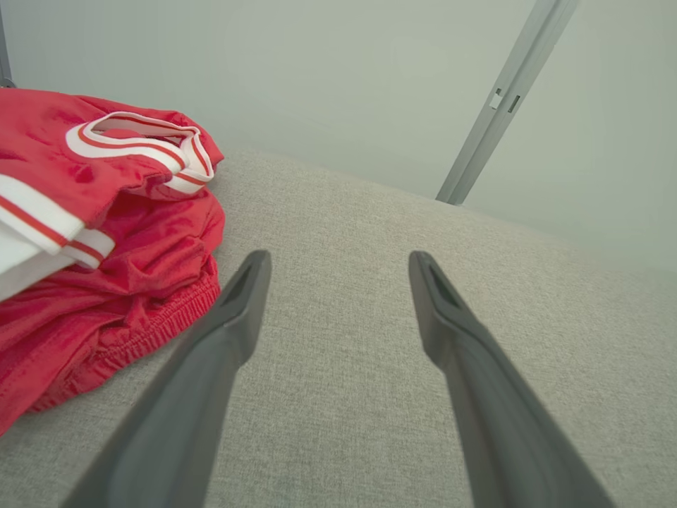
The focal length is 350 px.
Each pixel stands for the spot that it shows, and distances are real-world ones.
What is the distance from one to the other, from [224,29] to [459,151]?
45.2cm

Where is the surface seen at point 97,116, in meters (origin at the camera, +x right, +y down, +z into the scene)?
(-0.166, -0.095, 0.227)

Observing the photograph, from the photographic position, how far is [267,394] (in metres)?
0.195

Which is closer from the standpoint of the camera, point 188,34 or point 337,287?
point 337,287

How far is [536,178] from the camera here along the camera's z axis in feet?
2.033

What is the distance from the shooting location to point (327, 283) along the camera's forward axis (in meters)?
0.271

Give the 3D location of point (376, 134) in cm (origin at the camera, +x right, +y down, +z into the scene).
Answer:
(6.8, -21.5, 61.7)

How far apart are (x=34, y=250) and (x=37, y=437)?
0.306ft

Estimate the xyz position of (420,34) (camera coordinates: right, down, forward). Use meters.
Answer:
(0.128, -0.341, 0.525)

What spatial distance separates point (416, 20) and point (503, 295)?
439 mm

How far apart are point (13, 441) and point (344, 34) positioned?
1.988ft

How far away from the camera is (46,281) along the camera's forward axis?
151mm

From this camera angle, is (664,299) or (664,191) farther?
(664,191)

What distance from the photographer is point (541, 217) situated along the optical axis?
657 mm

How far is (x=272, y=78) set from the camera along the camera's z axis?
0.587 m

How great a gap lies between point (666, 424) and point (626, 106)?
19.60 inches

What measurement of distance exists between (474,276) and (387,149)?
0.363 meters

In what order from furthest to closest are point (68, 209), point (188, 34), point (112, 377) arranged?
point (188, 34), point (112, 377), point (68, 209)

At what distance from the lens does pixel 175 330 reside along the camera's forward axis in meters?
0.188

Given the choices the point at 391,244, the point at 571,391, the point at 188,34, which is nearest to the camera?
the point at 571,391

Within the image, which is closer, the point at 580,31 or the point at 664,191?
the point at 580,31

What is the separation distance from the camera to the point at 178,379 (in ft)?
0.222

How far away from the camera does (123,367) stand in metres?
0.173
